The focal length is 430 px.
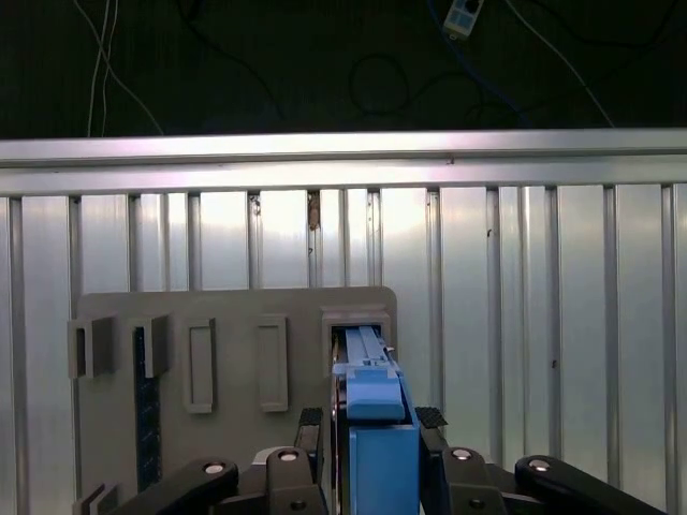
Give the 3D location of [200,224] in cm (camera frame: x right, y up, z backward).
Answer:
(-9.3, 2.5, -28.2)

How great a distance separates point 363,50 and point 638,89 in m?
0.72

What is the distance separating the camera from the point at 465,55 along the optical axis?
109.1 cm

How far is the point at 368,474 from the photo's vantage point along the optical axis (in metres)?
0.12

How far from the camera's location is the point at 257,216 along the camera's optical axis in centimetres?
28.5

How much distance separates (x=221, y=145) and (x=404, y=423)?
0.719 feet

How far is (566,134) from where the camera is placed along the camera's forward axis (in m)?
0.28

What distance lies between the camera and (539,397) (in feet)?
0.93

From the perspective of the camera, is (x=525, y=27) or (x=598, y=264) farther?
(x=525, y=27)

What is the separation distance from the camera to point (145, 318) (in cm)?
25.4

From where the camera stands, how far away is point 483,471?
107 millimetres

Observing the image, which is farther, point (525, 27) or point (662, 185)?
point (525, 27)

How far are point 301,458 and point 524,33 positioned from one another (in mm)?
1270

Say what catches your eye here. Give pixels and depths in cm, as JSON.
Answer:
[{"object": "blue-railed disk", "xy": [370, 439], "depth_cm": 12.4}]

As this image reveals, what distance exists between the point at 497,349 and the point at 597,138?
0.15m

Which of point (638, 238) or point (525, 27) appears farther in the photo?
point (525, 27)

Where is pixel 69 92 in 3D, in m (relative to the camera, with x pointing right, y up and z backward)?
(-0.710, 0.443, -1.100)

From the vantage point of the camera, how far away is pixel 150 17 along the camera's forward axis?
3.588ft
